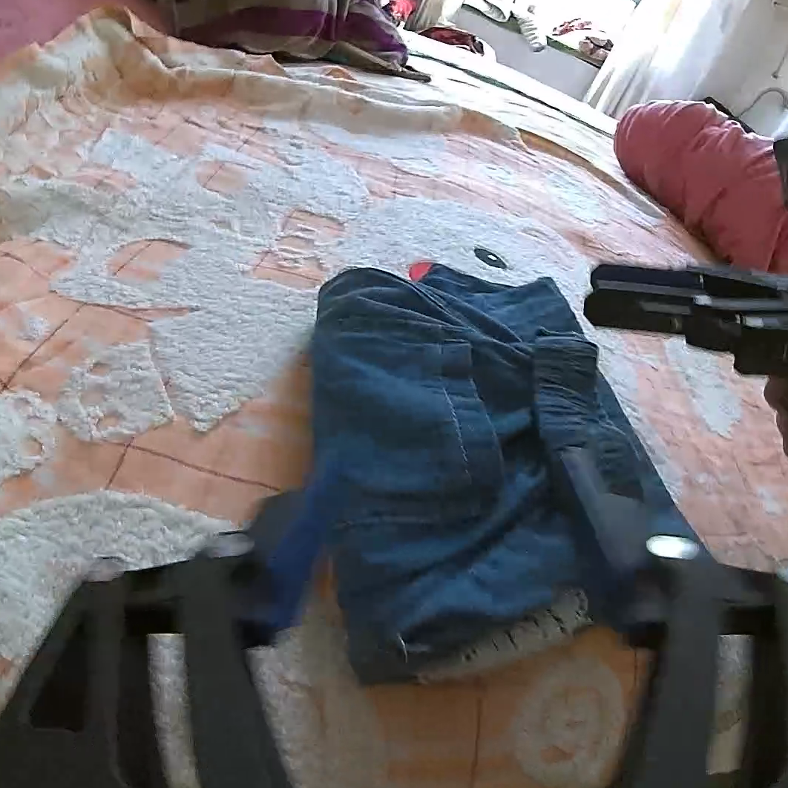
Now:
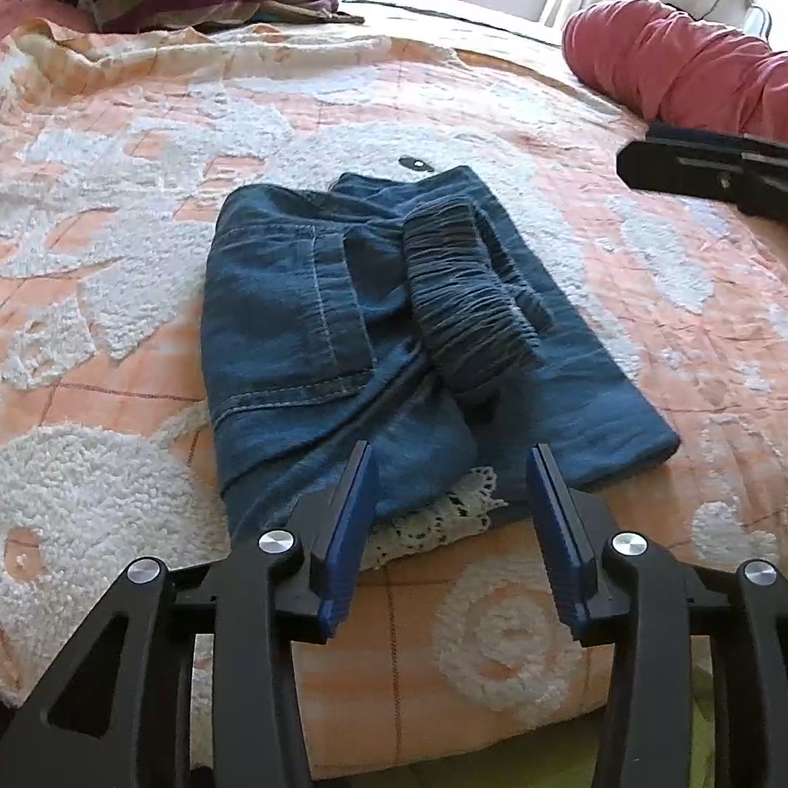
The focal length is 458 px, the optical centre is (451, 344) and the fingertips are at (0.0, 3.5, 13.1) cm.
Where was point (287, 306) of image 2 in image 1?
[418, 419]
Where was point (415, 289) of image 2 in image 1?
[541, 419]
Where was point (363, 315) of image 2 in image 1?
[498, 442]
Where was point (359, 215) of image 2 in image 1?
[475, 325]
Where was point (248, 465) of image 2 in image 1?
[374, 580]
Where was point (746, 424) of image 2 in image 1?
[762, 546]
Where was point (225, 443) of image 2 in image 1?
[347, 553]
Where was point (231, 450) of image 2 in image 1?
[356, 561]
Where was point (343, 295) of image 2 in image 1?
[477, 418]
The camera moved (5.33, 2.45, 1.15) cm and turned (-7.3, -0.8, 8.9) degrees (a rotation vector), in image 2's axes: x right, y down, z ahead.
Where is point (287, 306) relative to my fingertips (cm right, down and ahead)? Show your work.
Same point in image 1: (418, 419)
Lens distortion: small
Without the rotation = (418, 419) rotated by (7.3, 0.8, -8.9) degrees = (432, 364)
Parallax in x = 432 − 287 = 145 px
Pixels from centre = 432 − 451 = -19 px
Depth = (focal length × move right − pixels from centre × move ahead) ÷ parallax = (458 × 5.33 − (-19) × 1.15) ÷ 145 = (2441.14 − (-21.85)) ÷ 145 = 2462.99 ÷ 145 = 17.0 cm
Right of the camera ≈ -6.4 cm
Down from the camera ≈ -1.5 cm
From the fingertips = (right, down, depth) − fingertips = (-6.4, -1.5, 17.0) − (0.0, 3.5, 13.1) = (-6.4, -5.0, 3.9) cm
Would the fingertips close on that exact spot? no
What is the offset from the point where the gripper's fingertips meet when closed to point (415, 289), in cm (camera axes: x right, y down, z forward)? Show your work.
Same point in image 1: (541, 419)
Lens distortion: small
Without the rotation = (541, 419) rotated by (7.3, 0.8, -8.9) degrees = (553, 345)
Parallax in x = 553 − 415 = 138 px
Pixels from centre = 553 − 451 = 102 px
Depth = (focal length × move right − pixels from centre × move ahead) ÷ parallax = (458 × 5.33 − 102 × 1.15) ÷ 138 = (2441.14 − 117.3) ÷ 138 = 2323.84 ÷ 138 = 16.8 cm
Right of the camera = (x − centre x) × depth ÷ focal length = (415 − 451) × 16.8 ÷ 458 = -1.3 cm
Down from the camera = (y − centre y) × depth ÷ focal length = (289 − 344) × 16.8 ÷ 458 = -2.0 cm
From the fingertips = (right, down, depth) − fingertips = (-1.3, -2.0, 16.8) − (0.0, 3.5, 13.1) = (-1.3, -5.5, 3.7) cm
Would the fingertips close on that exact spot? no
